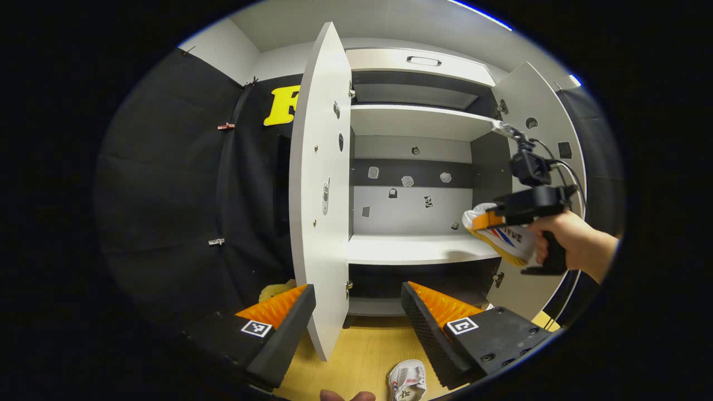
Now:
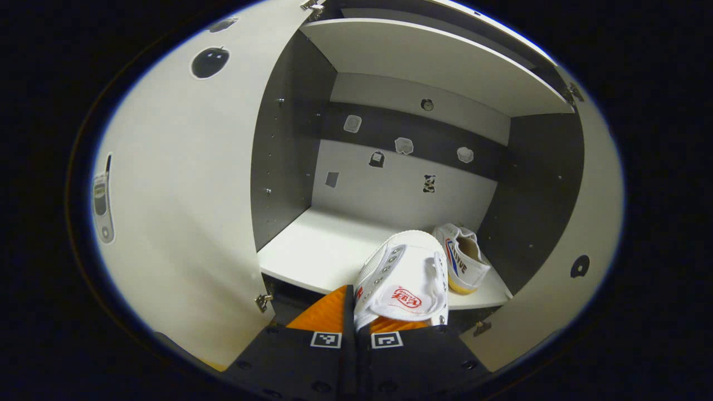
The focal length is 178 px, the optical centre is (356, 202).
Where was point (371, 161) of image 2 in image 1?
[389, 195]
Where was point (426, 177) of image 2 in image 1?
[425, 197]
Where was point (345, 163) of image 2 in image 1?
[373, 199]
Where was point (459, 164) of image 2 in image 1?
[444, 184]
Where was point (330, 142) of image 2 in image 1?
[361, 187]
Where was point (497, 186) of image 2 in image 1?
[472, 191]
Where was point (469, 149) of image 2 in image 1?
[447, 173]
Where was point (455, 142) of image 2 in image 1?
[438, 171]
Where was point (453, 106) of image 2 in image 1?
[430, 148]
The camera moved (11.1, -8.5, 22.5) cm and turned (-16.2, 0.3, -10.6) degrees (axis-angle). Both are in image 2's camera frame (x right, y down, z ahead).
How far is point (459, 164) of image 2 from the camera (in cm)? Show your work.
Same point in image 1: (444, 184)
Lens distortion: too large to triangulate
Depth by eye ≈ 38.7 cm
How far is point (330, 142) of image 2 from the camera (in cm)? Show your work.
Same point in image 1: (361, 187)
Lens distortion: too large to triangulate
Depth by eye ≈ 41.0 cm
